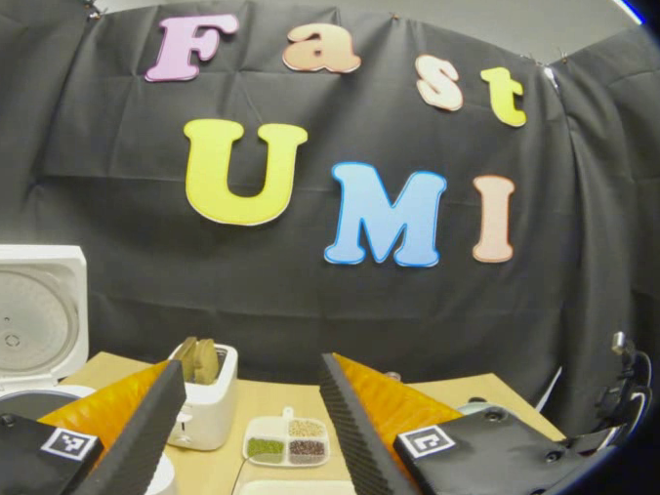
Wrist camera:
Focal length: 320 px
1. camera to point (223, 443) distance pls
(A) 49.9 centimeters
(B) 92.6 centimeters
(A) 49.9 centimeters
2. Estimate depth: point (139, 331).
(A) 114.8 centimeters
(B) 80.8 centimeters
(B) 80.8 centimeters
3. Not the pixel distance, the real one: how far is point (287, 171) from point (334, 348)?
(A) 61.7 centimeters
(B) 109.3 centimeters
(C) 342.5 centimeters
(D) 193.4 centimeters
(A) 61.7 centimeters
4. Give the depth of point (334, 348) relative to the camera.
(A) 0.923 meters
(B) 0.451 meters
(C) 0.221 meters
(A) 0.923 meters
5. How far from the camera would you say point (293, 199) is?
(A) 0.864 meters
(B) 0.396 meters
(A) 0.864 meters
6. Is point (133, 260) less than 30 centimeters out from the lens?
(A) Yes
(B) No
(B) No
